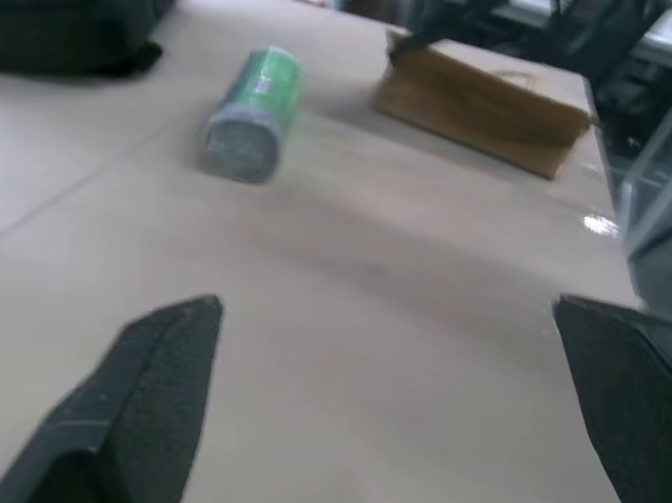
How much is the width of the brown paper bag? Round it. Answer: around 6 cm
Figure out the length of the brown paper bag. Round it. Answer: around 17 cm
